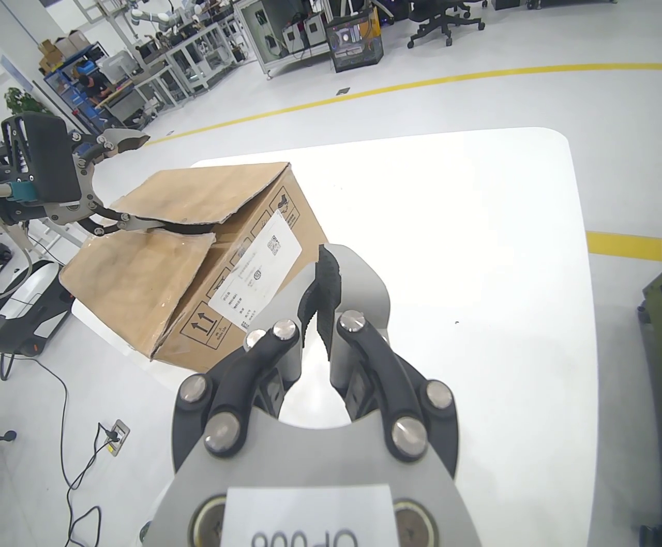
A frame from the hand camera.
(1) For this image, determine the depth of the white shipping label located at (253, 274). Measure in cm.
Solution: It's 28 centimeters away.
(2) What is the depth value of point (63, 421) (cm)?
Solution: 119 centimeters, roughly.
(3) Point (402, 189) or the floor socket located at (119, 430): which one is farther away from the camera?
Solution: Farther: the floor socket located at (119, 430)
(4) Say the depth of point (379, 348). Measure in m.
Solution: 0.08 meters, roughly.
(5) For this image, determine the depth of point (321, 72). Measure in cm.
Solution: Roughly 268 centimeters from the viewpoint.
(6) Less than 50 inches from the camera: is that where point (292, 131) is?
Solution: No
